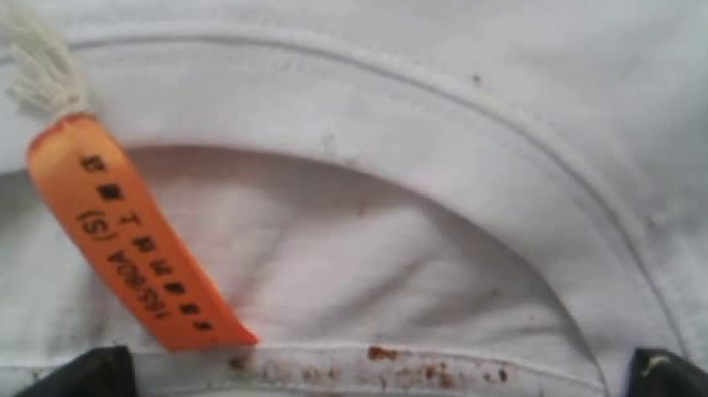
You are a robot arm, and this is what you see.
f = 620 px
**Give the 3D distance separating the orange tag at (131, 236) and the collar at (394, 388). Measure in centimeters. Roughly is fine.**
6

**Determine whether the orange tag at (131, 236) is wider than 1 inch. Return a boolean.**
false

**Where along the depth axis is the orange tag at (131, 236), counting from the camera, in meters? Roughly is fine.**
0.10

